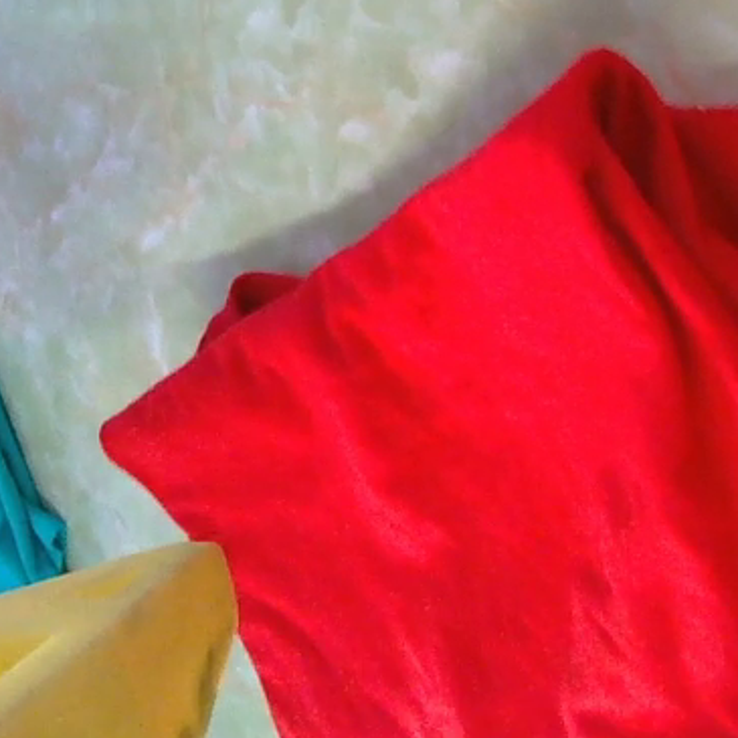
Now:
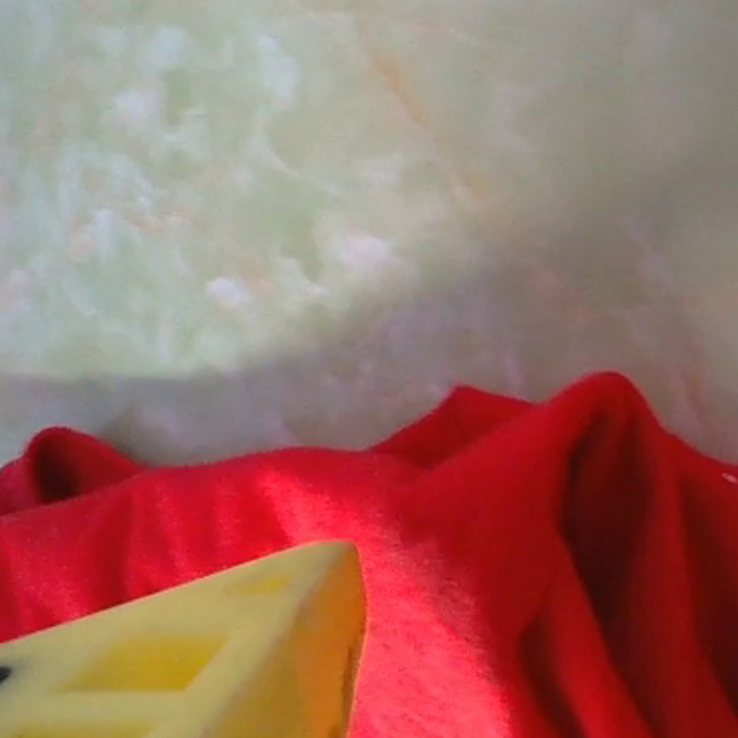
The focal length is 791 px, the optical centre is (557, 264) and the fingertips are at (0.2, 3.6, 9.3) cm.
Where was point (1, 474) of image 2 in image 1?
[212, 322]
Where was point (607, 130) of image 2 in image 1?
out of view
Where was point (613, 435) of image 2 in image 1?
[623, 92]
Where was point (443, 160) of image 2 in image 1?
out of view
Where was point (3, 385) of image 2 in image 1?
[193, 270]
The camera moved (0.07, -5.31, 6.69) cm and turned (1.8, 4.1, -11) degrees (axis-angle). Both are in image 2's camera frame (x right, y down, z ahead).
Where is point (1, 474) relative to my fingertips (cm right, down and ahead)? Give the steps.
In image 1: (212, 322)
Lens distortion: small
Corrected for the turn = (212, 322) rotated by (-1.8, -4.1, 11) degrees = (135, 274)
Disparity in y = 274 − 474 = -200 px
Pixels from centre = 274 − 264 = 10 px
Depth = (focal length × move down − pixels from centre × move ahead) / disparity = (791 × (-5.31) − 10 × 6.69) / (-200) = (-4200.21 − 66.9) / (-200) = -4267.11 / (-200) = 21.3 cm
Right of the camera ≈ -15.2 cm
Down from the camera ≈ 5.8 cm
Offset = (right, down, depth) − fingertips = (-15.2, 5.8, 21.3) − (0.2, 3.6, 9.3) = (-15.4, 2.2, 12.0) cm
Between the fingers? no
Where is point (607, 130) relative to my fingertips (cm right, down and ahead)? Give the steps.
In image 1: out of view, so can't triangulate
Depth ≈ 12.3 cm
Right of the camera = (x − centre x) × depth / focal length = (607 − 557) × 12.3 / 791 = 0.8 cm
Down from the camera = (y − centre y) × depth / focal length = (130 − 264) × 12.3 / 791 = -2.1 cm
Offset = (right, down, depth) − fingertips = (0.8, -2.1, 12.3) − (0.2, 3.6, 9.3) = (0.6, -5.7, 3.0) cm
Between the fingers? no
